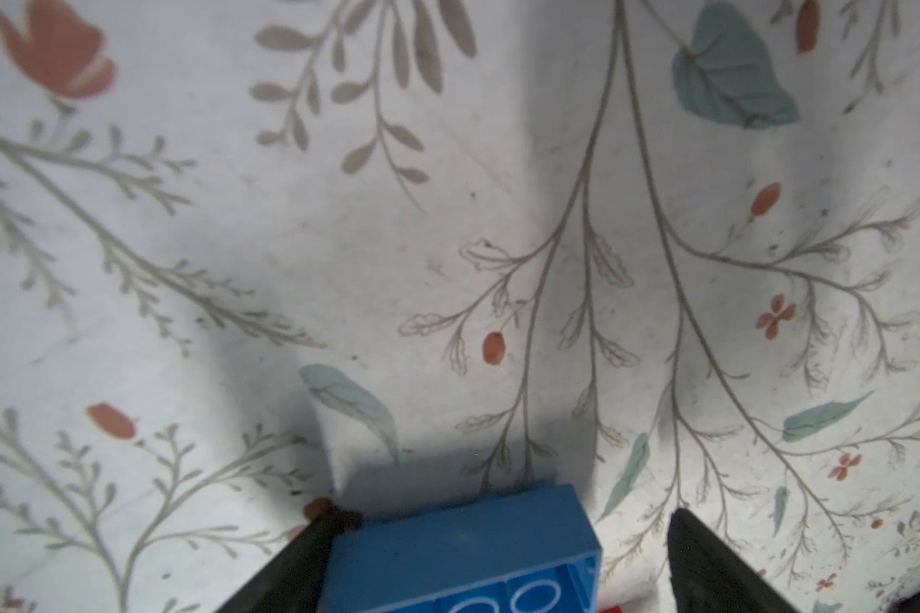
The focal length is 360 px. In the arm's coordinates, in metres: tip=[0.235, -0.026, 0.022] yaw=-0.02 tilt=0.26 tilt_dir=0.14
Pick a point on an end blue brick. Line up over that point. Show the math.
End blue brick: pixel (460, 561)
Where the gripper would land: (502, 528)
Gap right in the picture ≈ -0.012 m
Gap up in the picture ≈ 0.005 m (as if seen from straight overhead; perspective puts the point's pixel below the landing spot)
Picture right, in the arm's axes = (cos(yaw), sin(yaw)) = (cos(-0.02), sin(-0.02)) = (1.000, -0.020)
Picture up, in the arm's axes = (-sin(yaw), cos(yaw)) = (0.020, 1.000)
Move = gap right × picture right + gap up × picture up = -0.012 × (1.000, -0.020) + 0.005 × (0.020, 1.000) = (-0.012, 0.005) m
New position = tip + move = (0.235, -0.026) + (-0.012, 0.005) = (0.223, -0.021) m
Distance to move = √((-0.012)² + 0.005²) = 0.013 m
Lined up before the move (within 0.02 m)? 0.013 < 0.02, so yes
